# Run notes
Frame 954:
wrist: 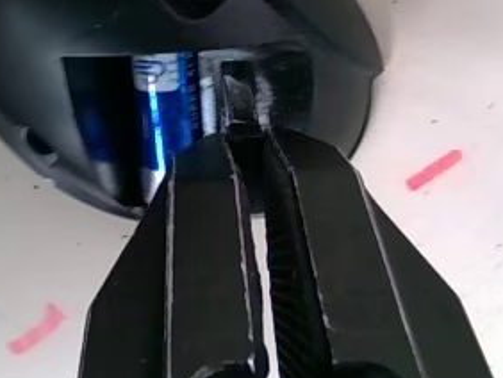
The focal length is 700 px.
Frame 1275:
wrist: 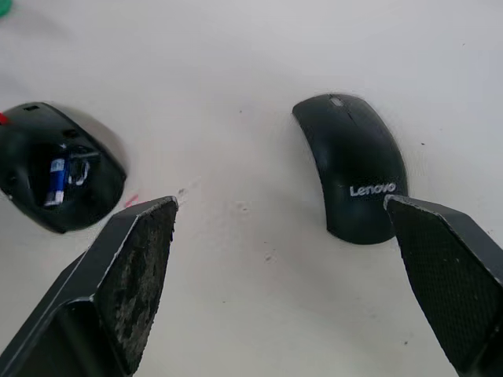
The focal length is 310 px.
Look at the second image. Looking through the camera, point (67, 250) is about 187 millimetres away.
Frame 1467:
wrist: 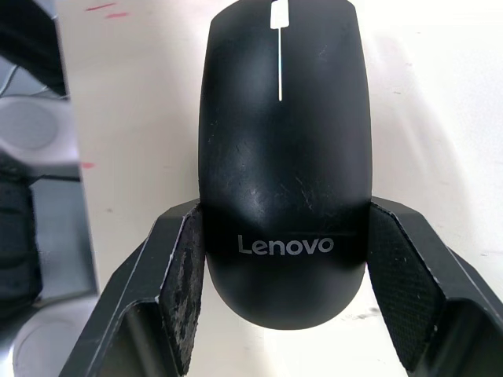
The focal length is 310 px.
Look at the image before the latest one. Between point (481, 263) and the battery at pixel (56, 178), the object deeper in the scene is the battery at pixel (56, 178).
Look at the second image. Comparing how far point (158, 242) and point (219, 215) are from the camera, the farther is point (219, 215).
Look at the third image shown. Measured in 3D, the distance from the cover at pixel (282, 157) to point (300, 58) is 30 millimetres.
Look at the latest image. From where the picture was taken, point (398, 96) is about 193 millimetres away.
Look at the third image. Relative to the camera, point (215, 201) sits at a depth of 88 millimetres.
